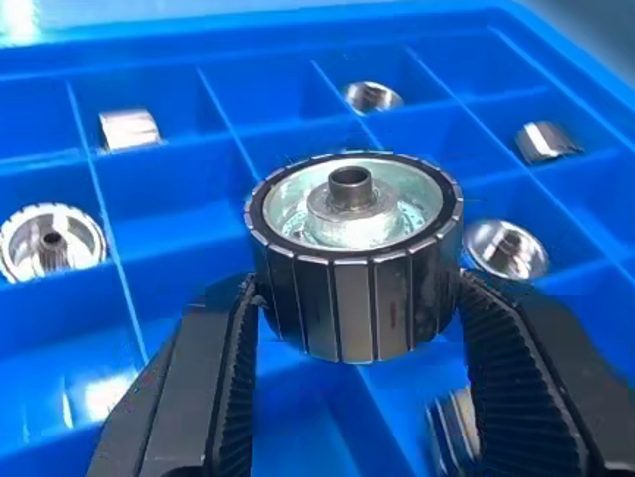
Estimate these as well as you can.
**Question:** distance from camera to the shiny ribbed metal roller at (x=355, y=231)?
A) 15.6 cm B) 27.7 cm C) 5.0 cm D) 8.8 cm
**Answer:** D) 8.8 cm

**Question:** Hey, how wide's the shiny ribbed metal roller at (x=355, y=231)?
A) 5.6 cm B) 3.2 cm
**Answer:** B) 3.2 cm

